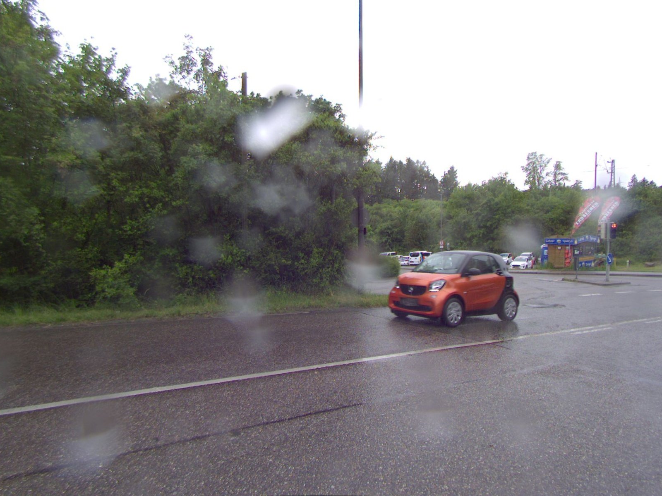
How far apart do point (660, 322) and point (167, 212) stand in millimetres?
11553

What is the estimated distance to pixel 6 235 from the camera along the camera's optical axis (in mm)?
8423

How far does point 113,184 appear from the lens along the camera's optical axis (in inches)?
345

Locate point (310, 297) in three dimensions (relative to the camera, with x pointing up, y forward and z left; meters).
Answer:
(-1.28, 10.88, 0.55)

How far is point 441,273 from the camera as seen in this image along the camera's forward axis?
9167mm

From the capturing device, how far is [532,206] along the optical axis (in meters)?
61.0

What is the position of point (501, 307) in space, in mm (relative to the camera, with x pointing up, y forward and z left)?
(-1252, 8909, -3705)

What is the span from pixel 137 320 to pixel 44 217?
3.90 metres

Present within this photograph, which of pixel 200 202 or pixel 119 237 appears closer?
pixel 119 237

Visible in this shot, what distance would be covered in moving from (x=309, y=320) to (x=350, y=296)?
1.39m

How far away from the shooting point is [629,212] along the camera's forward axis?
54.5 meters

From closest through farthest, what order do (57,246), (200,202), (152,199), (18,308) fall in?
(18,308)
(57,246)
(152,199)
(200,202)

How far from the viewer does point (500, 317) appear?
357 inches

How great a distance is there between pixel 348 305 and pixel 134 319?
5.06 meters

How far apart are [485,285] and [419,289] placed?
144 cm

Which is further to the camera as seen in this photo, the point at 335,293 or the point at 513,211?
the point at 513,211

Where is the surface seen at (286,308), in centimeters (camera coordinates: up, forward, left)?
(-140, 967, 105)

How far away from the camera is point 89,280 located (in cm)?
973

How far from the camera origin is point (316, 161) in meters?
11.8

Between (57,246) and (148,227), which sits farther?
(148,227)

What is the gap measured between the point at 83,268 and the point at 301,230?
5.54 metres

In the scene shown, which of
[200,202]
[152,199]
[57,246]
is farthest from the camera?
[200,202]

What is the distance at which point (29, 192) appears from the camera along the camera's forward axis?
9581 millimetres
